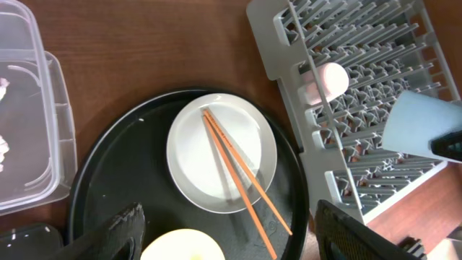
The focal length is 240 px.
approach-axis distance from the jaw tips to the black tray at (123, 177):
0.186 meters
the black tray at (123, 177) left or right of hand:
Left
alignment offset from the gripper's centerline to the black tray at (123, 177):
0.147 meters to the left and 0.124 meters down
